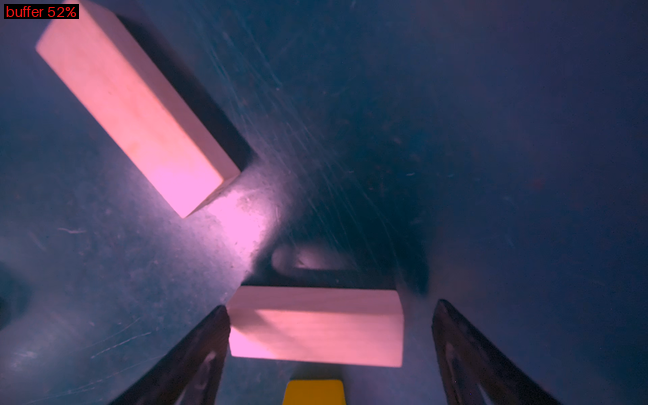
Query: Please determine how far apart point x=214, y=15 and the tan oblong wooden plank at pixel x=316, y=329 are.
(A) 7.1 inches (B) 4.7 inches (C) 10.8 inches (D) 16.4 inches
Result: (B)
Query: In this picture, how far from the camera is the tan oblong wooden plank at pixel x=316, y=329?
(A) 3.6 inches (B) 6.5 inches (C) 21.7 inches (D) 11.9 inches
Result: (A)
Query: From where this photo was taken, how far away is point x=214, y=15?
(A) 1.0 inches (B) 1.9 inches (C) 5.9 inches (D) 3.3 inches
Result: (D)
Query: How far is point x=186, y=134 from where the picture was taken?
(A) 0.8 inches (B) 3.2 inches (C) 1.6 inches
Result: (B)
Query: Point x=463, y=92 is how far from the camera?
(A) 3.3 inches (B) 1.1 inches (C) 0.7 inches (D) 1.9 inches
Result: (A)
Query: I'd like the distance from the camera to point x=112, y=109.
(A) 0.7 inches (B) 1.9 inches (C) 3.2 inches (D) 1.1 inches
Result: (C)
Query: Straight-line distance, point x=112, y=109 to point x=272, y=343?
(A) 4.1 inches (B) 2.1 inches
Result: (A)
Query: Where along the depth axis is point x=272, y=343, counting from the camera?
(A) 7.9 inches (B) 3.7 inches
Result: (B)
